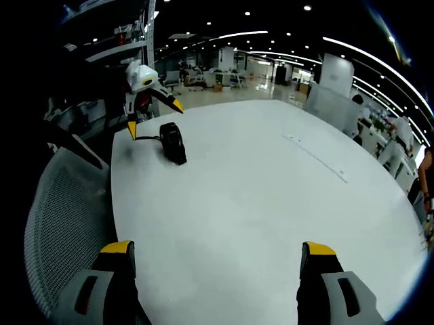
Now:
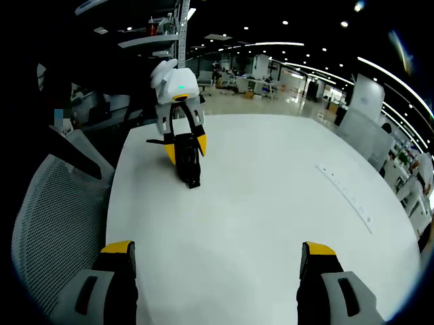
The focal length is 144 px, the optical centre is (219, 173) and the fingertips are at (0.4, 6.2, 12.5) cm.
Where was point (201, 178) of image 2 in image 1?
[186, 157]
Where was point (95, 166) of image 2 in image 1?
[95, 159]
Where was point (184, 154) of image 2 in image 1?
[169, 138]
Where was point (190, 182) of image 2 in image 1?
[178, 160]
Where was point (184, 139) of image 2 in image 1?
[167, 126]
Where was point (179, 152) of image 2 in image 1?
[165, 137]
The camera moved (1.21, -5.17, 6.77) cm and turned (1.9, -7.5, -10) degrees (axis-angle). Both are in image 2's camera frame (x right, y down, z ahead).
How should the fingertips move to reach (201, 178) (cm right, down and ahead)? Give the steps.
Same point in image 1: (186, 157)
Lens distortion: small
Without the rotation = (186, 157) rotated by (-1.9, 7.5, 10) degrees = (208, 158)
Parallax in y = 158 − 178 = -20 px
Pixels from centre = 158 − 173 = -15 px
Depth = (focal length × move down − pixels from centre × move ahead) ÷ parallax = (144 × (-5.17) − (-15) × 6.77) ÷ (-20) = (-744.48 − (-101.55)) ÷ (-20) = -642.93 ÷ (-20) = 32.1 cm
Right of the camera = (x − centre x) × depth ÷ focal length = (201 − 219) × 32.1 ÷ 144 = -4.0 cm
Down from the camera = (y − centre y) × depth ÷ focal length = (178 − 173) × 32.1 ÷ 144 = 1.1 cm
From the fingertips = (right, down, depth) − fingertips = (-4.0, 1.1, 32.1) − (0.4, 6.2, 12.5) = (-4.4, -5.1, 19.6) cm
Between the fingers? no
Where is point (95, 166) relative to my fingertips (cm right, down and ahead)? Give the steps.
Same point in image 1: (95, 159)
Lens distortion: too large to triangulate
Depth by eye ≈ 20.5 cm
Right of the camera ≈ -24.3 cm
Down from the camera ≈ -1.2 cm
From the fingertips = (right, down, depth) − fingertips = (-24.3, -1.2, 20.5) − (0.4, 6.2, 12.5) = (-24.7, -7.4, 8.0) cm
Between the fingers? no
